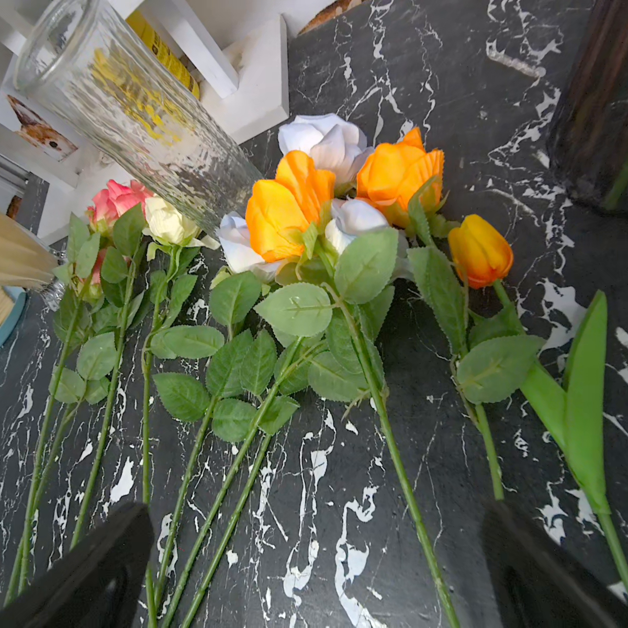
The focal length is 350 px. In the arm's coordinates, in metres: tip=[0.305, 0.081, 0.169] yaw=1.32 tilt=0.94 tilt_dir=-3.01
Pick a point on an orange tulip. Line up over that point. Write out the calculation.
Orange tulip: pixel (480, 249)
Going straight down, the gripper lands at: (430, 492)
Gap right in the picture ≈ 0.052 m
Gap up in the picture ≈ 0.131 m
Picture right, in the arm's axes = (cos(yaw), sin(yaw)) = (cos(1.32), sin(1.32)) = (0.248, 0.969)
Picture up, in the arm's axes = (-sin(yaw), cos(yaw)) = (-0.969, 0.248)
Move = gap right × picture right + gap up × picture up = 0.052 × (0.248, 0.969) + 0.131 × (-0.969, 0.248) = (-0.114, 0.083) m
New position = tip + move = (0.305, 0.081) + (-0.114, 0.083) = (0.191, 0.164) m
Length of the move = √((-0.114)² + 0.083²) = 0.141 m
Lined up to begin with (within 0.02 m)? 0.141 ≥ 0.02, so no
